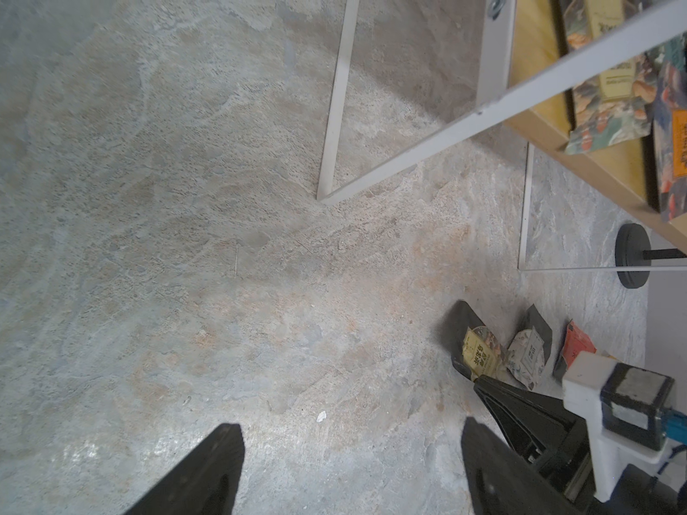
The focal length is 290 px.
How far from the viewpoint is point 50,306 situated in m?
0.162

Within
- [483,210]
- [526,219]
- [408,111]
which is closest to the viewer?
[408,111]

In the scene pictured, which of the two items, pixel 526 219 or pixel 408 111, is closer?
pixel 408 111

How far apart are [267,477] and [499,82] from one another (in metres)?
0.259

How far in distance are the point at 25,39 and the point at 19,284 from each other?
12.3 centimetres

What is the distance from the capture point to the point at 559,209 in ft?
1.324

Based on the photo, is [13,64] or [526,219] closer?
[13,64]

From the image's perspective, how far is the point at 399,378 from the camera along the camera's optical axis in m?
0.264

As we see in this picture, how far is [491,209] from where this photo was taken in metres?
0.337

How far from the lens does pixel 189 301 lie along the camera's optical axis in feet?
0.630

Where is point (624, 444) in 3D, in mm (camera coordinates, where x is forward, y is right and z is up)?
(164, 173, -107)

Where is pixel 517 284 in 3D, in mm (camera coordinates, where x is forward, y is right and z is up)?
(353, 219, -33)

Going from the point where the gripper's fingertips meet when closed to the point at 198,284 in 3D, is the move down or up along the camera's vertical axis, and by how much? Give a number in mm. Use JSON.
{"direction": "up", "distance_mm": 37}

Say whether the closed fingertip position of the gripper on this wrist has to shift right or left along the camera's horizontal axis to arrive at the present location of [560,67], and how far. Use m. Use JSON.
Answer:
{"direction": "right", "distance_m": 0.059}

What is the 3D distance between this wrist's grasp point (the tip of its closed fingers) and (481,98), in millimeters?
119

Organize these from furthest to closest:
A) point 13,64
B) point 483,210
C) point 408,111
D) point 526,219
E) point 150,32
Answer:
point 526,219, point 483,210, point 408,111, point 150,32, point 13,64

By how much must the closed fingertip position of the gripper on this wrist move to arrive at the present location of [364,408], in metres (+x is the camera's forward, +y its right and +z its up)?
(0.153, 0.015, -0.070)

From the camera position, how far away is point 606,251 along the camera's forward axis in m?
0.468

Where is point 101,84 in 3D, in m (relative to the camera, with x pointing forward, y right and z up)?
(0.179, -0.141, 0.095)

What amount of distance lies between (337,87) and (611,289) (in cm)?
54.6

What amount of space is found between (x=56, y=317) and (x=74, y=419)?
5.5 centimetres

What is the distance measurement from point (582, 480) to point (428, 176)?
0.862ft

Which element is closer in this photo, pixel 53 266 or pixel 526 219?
pixel 53 266

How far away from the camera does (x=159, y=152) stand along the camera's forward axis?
0.623 ft

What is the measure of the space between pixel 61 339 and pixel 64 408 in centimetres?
3.6

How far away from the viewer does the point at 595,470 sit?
18.1 centimetres

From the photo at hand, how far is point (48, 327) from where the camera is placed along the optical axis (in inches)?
6.35
